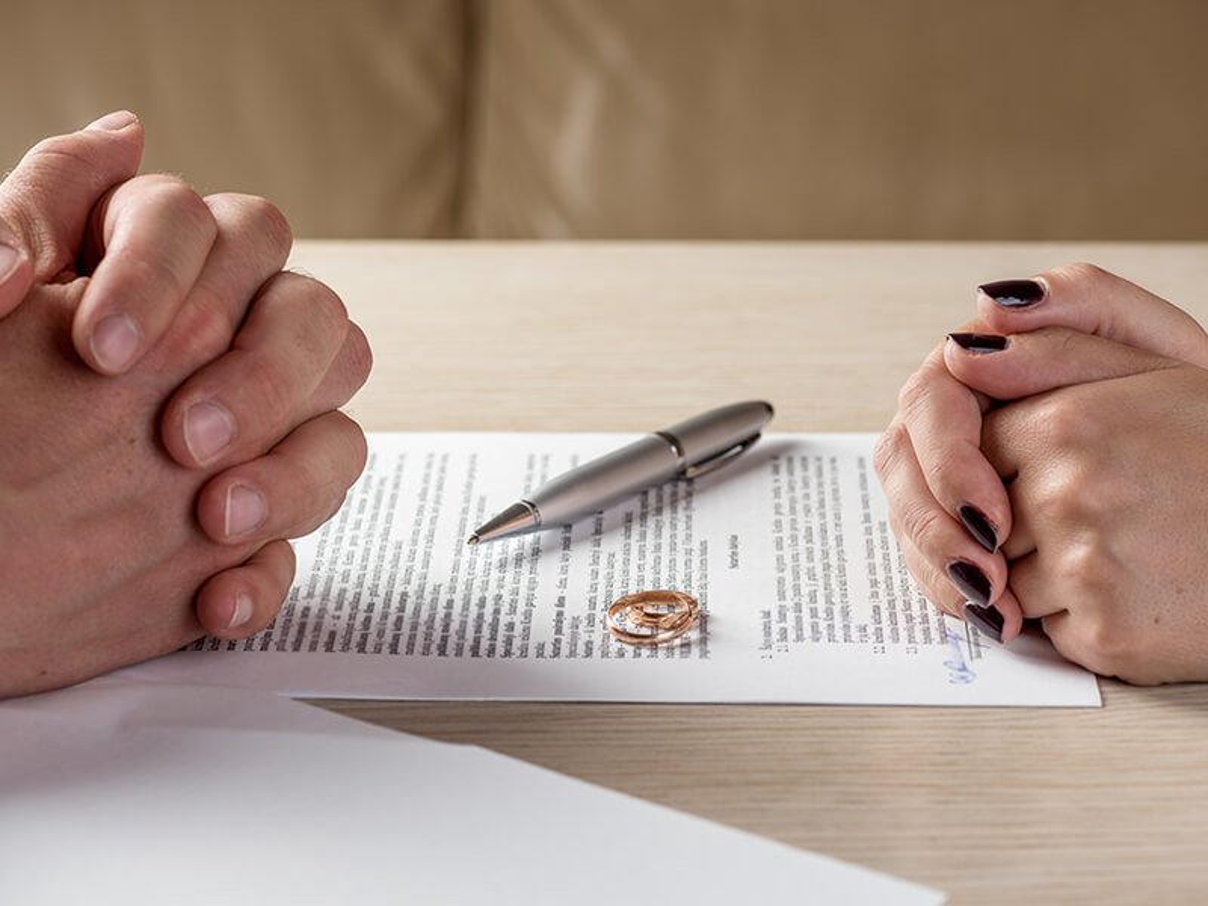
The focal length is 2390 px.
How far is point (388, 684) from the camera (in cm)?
67.0
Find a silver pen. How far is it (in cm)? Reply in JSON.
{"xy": [633, 470], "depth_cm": 78.1}
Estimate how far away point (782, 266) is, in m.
1.006
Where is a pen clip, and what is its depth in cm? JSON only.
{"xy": [718, 459], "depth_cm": 80.8}
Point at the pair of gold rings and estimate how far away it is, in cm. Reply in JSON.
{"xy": [653, 616], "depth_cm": 69.8}
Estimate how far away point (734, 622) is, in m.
0.699
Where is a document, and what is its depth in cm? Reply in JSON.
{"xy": [562, 585], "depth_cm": 72.4}
